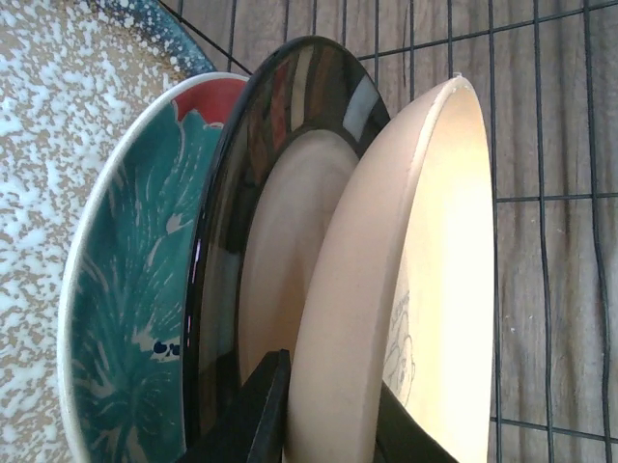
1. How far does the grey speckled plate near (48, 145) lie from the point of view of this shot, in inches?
6.3 in.
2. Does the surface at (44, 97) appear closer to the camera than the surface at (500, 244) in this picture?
Yes.
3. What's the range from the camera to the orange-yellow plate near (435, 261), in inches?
7.4 in.
